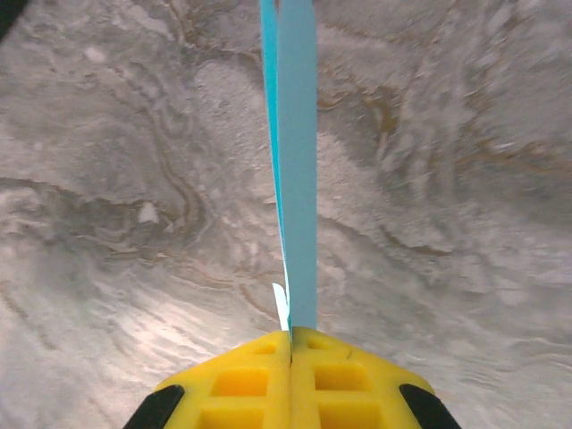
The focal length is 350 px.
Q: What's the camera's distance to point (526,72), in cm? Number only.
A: 18.3
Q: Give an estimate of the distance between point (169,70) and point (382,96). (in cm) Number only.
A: 18.3
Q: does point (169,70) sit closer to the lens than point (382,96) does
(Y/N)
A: N
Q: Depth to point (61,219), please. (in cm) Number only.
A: 33.6
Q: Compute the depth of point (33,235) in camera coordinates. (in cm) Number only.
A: 35.2
